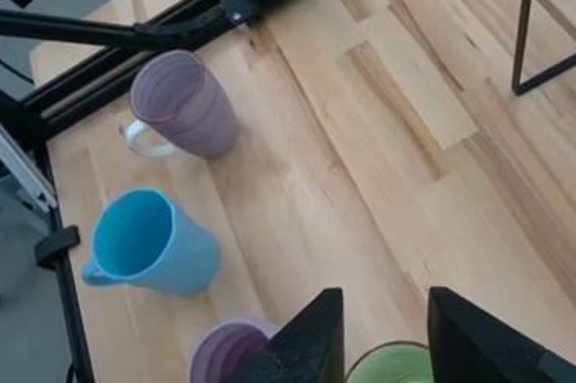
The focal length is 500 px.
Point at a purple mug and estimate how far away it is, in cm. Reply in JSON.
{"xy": [180, 100], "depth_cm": 51.7}
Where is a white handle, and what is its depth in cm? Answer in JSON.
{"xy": [166, 149], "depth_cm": 55.4}
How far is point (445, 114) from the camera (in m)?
0.516
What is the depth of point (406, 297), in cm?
45.7
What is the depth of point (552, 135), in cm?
47.5
